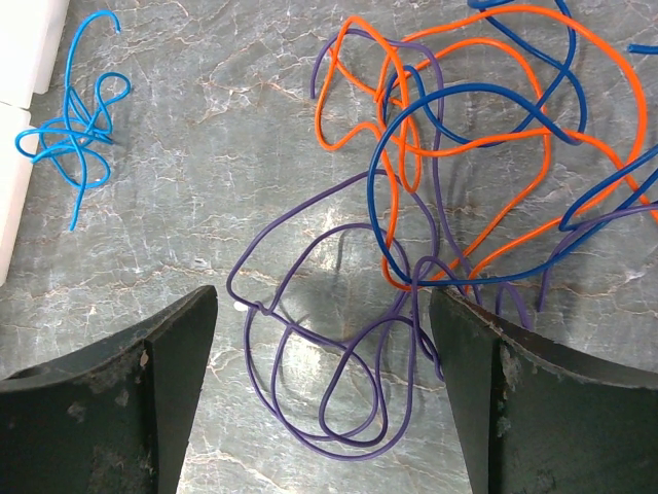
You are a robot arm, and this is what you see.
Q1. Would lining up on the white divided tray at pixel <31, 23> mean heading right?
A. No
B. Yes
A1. A.

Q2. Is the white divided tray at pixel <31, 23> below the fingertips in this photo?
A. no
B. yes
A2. A.

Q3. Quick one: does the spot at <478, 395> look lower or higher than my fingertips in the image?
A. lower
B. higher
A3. A.

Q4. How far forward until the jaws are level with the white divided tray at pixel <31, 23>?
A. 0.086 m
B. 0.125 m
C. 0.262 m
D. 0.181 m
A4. B.

